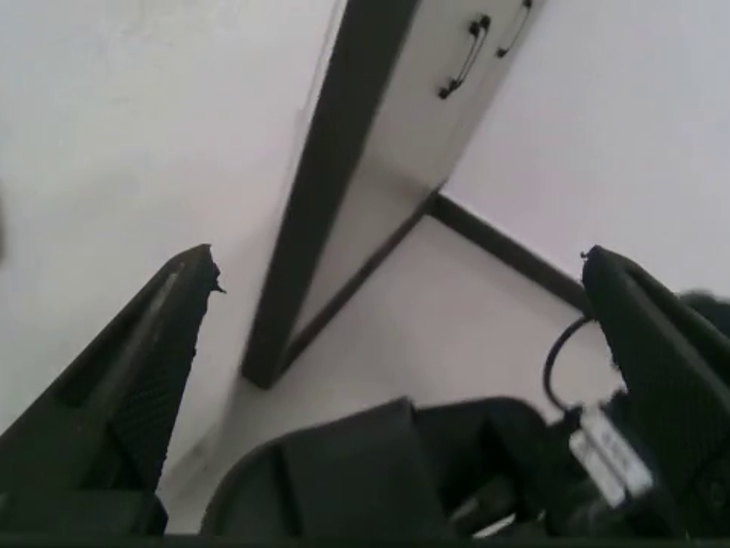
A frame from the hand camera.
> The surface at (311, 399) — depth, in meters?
Close to 0.866 m.
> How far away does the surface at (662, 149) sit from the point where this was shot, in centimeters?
It's about 106.2 cm away.
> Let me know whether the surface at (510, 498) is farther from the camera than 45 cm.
Nope
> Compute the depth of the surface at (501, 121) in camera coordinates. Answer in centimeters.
Roughly 117.0 cm from the viewpoint.
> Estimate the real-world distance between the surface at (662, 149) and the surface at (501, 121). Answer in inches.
Estimated: 13.6 in.
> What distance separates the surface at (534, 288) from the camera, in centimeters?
The depth is 132.7 cm.
